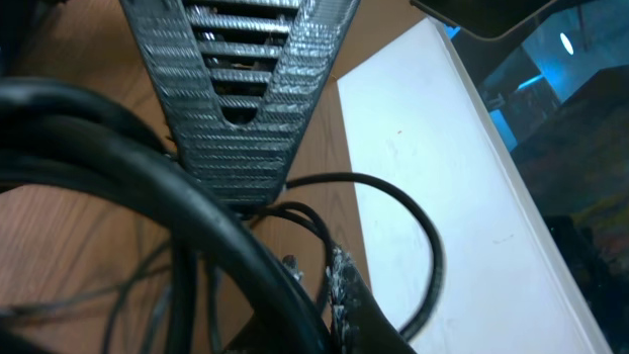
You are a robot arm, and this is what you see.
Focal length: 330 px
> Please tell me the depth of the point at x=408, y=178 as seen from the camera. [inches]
32.6 in
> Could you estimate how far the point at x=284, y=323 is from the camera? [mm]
62 mm
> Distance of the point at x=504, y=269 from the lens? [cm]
61.6 cm
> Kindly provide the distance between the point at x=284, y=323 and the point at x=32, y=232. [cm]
39.6 cm
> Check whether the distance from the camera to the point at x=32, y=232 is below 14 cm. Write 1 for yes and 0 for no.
0
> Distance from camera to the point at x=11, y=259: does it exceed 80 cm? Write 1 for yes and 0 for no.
0
